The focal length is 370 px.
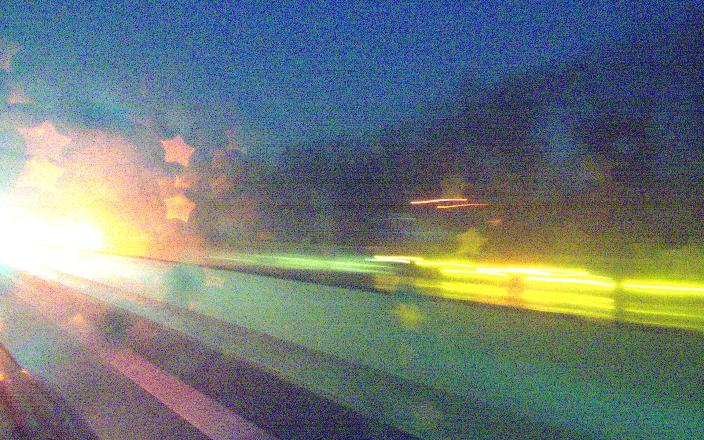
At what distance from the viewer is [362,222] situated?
46731mm

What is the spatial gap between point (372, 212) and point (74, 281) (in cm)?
4110

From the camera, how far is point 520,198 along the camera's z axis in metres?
13.8

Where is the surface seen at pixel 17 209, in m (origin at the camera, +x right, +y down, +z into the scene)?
(-3.92, -0.11, 4.36)

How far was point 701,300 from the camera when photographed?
10503mm

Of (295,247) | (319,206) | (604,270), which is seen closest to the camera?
(604,270)

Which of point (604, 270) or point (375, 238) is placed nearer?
point (604, 270)

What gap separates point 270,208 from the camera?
215 ft

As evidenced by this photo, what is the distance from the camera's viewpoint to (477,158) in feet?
48.7

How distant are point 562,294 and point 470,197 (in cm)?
480

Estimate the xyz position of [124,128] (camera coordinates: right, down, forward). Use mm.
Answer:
(-964, -378, 1585)

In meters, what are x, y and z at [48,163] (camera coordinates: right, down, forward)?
(-0.89, -0.16, 1.09)

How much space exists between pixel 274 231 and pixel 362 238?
16996 millimetres

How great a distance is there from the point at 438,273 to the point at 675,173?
2656 centimetres

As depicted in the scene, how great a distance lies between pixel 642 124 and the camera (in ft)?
128

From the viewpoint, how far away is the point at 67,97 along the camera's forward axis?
122 centimetres

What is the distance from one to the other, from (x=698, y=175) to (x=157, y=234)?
8524 centimetres

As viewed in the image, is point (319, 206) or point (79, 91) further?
point (319, 206)

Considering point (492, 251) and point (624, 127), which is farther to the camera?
point (624, 127)

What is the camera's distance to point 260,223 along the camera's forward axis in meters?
60.5

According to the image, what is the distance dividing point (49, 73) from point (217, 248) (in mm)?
50861

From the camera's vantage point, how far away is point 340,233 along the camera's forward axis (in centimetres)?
4564

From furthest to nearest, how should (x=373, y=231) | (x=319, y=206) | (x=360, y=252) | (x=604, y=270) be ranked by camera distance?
(x=319, y=206) → (x=373, y=231) → (x=360, y=252) → (x=604, y=270)
